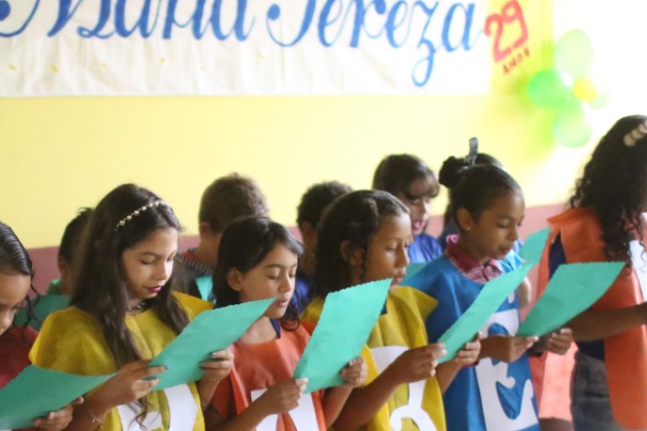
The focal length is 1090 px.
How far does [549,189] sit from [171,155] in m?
2.03

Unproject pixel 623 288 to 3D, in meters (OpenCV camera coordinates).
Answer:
(0.70, 0.17, 2.66)

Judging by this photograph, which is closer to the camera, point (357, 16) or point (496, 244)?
point (496, 244)

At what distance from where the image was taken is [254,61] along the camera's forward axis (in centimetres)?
403

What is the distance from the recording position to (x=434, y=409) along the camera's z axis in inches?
94.9

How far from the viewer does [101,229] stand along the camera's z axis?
2.00 metres

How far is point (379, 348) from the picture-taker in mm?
2359

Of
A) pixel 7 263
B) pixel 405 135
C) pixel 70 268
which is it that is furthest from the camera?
pixel 405 135

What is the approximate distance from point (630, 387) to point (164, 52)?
196 cm

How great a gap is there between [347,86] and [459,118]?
63 centimetres

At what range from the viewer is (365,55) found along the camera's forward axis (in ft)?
14.4

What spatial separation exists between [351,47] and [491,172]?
1879 millimetres

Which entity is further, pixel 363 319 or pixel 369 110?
pixel 369 110

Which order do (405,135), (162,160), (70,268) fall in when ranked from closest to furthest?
(70,268) < (162,160) < (405,135)

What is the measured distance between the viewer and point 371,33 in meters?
4.39

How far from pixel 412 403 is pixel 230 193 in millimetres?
716

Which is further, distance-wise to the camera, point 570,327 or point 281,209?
point 281,209

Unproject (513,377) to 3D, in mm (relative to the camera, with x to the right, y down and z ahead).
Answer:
(434, 374, 2570)

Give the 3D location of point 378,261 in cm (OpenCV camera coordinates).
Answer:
(11, 10, 236)

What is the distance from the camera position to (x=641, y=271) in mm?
2699

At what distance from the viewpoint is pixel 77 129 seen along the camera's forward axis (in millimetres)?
3539

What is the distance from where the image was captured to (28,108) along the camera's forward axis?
11.3 feet

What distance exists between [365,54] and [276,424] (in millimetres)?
2487
